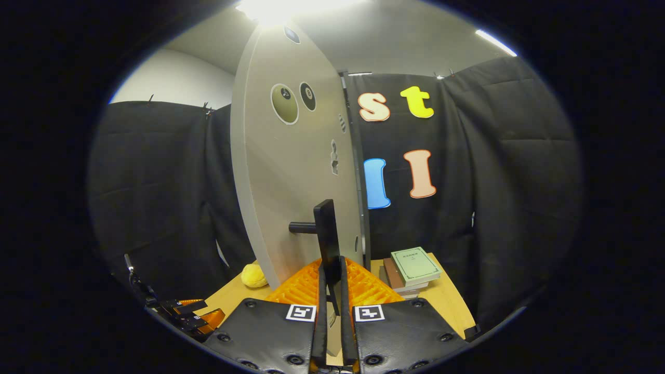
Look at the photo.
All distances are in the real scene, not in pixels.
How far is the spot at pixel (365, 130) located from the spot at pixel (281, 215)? about 88.6 cm
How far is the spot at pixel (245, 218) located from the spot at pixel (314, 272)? about 6.8 cm
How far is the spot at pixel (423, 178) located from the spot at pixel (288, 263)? about 94.2 cm
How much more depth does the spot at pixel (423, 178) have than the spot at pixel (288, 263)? about 73.9 cm
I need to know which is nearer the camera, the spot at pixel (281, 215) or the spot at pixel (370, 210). the spot at pixel (281, 215)
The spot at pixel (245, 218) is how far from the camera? about 10.6 cm
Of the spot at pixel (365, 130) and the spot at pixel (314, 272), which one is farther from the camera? the spot at pixel (365, 130)
